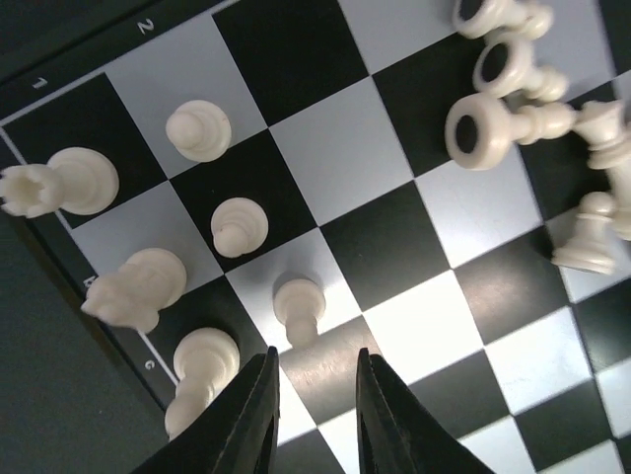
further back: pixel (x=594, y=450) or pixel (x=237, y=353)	pixel (x=594, y=450)
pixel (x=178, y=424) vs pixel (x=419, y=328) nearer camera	pixel (x=178, y=424)
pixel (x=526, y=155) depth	11 cm
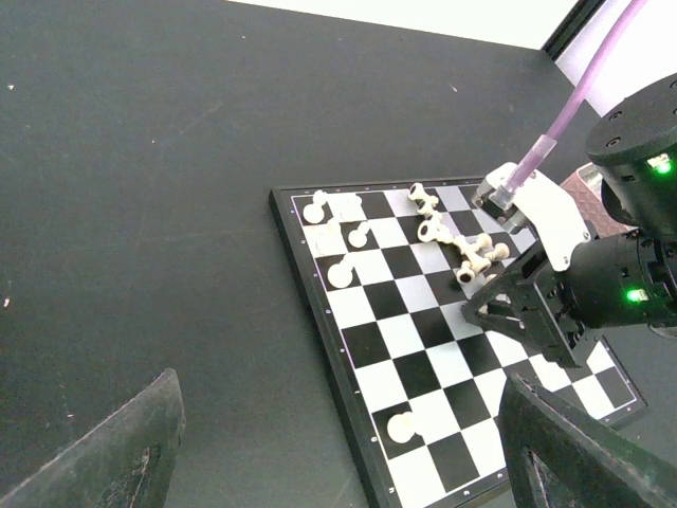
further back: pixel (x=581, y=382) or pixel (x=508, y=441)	pixel (x=581, y=382)
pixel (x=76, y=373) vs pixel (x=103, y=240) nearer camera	pixel (x=76, y=373)
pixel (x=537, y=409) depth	8 cm
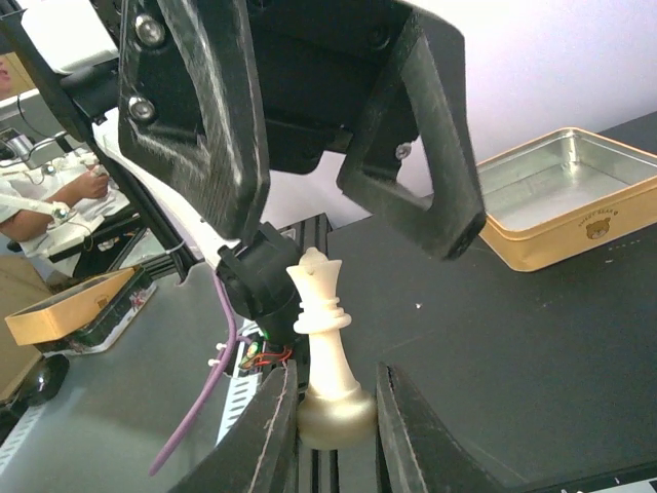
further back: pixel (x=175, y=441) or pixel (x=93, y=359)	pixel (x=93, y=359)
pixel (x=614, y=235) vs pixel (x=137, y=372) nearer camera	pixel (x=614, y=235)
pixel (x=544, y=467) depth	28 cm
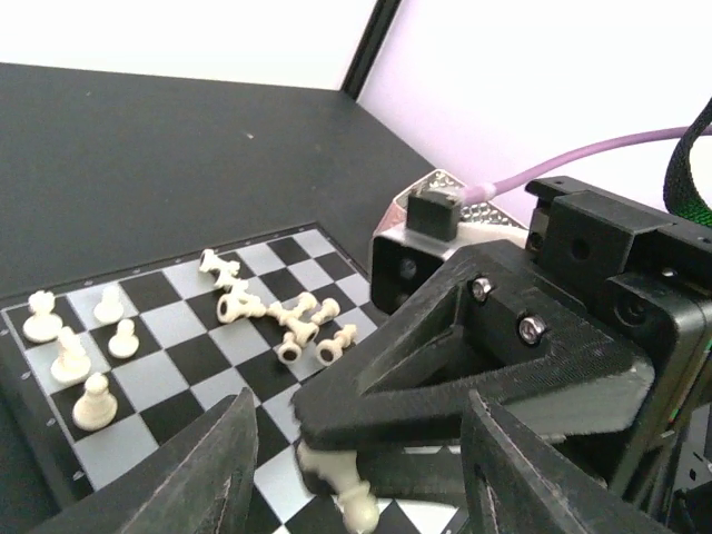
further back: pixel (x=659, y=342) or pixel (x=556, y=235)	pixel (x=556, y=235)
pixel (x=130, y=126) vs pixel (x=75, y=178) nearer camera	pixel (x=75, y=178)
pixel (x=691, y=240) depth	10 cm
